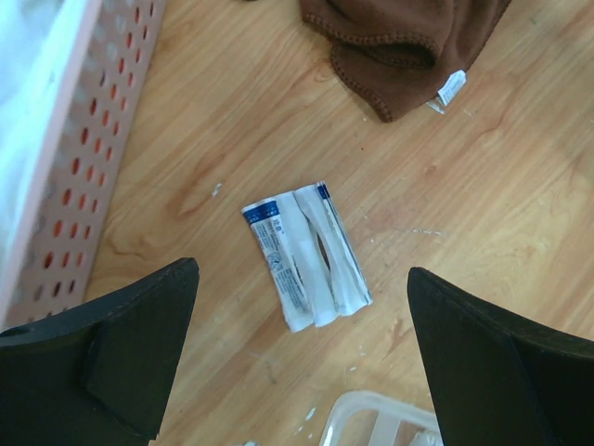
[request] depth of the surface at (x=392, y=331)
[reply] approx. 23.5 centimetres
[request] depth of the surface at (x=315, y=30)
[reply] approx. 24.5 centimetres
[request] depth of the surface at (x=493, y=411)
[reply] approx. 8.1 centimetres
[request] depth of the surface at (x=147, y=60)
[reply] approx. 22.2 centimetres
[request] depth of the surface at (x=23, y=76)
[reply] approx. 14.1 centimetres
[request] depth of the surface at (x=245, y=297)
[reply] approx. 22.6 centimetres
